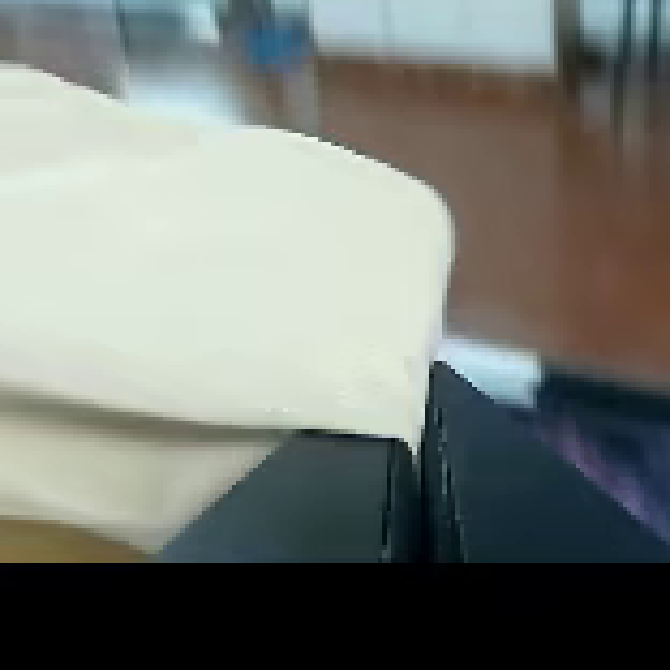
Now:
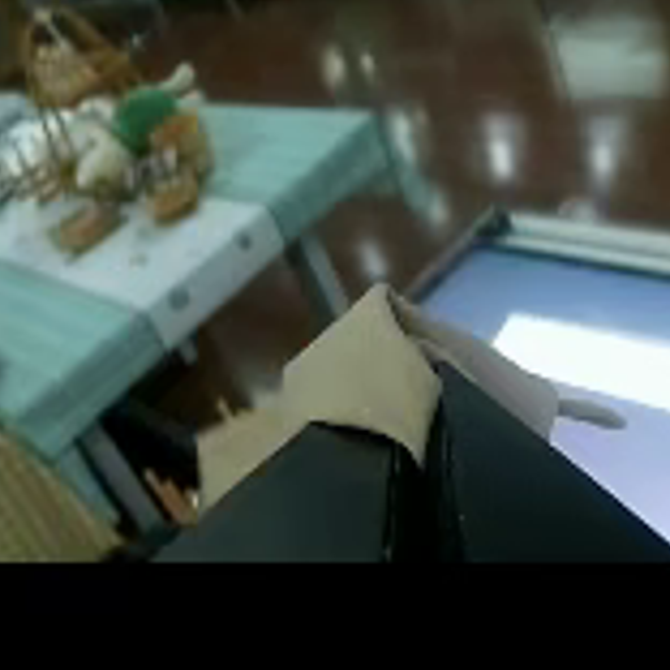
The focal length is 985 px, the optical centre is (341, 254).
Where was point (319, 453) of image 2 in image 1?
on the gripper
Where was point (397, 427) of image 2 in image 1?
moved
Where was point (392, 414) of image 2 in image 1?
moved
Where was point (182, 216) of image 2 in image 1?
out of view
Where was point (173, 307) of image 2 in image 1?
out of view
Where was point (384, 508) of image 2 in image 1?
on the gripper
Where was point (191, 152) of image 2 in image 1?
out of view
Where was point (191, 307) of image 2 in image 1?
out of view
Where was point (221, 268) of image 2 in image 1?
out of view
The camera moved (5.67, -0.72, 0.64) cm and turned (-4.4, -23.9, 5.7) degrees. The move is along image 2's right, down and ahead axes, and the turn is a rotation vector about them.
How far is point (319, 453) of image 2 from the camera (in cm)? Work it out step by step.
Match in image 1: it moves with the camera, so can't triangulate
Depth: about 12.7 cm
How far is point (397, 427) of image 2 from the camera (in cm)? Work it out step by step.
Match in image 1: it moved, so can't triangulate
Depth: about 12.3 cm
